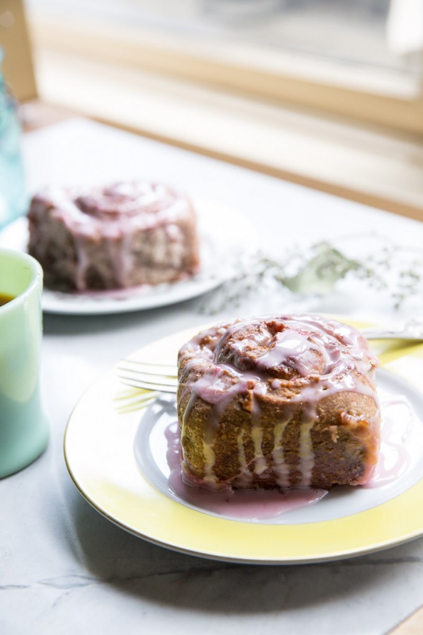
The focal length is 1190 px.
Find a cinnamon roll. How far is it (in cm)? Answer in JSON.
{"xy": [279, 404], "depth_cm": 48.0}
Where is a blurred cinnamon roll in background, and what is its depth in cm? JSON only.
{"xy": [113, 236], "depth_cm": 66.5}
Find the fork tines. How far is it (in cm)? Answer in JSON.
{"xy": [148, 375], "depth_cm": 56.2}
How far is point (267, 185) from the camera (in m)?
0.830
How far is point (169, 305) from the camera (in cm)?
66.8
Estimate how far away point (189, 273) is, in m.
0.694
